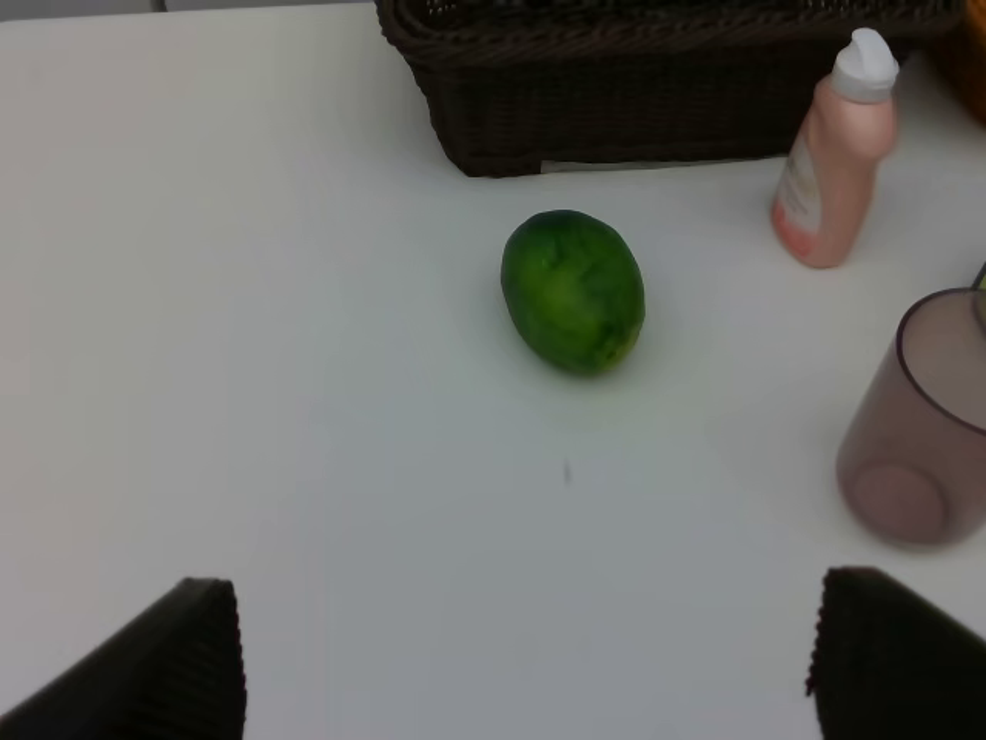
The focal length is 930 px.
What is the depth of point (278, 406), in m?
0.441
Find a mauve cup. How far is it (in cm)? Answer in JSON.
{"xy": [925, 424], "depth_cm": 33.4}
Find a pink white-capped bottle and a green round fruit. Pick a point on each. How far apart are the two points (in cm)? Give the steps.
Pink white-capped bottle: at (832, 162), depth ≈ 44.2 cm
Green round fruit: at (570, 292), depth ≈ 42.1 cm
Offset in the image plane ≈ 13.9 cm
Depth offset = 44.2 - 42.1 = 2.1 cm
Total distance = sqrt(offset in the image plane^2 + depth offset^2) = sqrt(13.9^2 + 2.1^2) = 14.1 cm
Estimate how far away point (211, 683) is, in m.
0.111
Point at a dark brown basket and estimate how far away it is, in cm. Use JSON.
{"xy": [663, 93], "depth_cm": 48.7}
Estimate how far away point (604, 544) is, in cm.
40.0
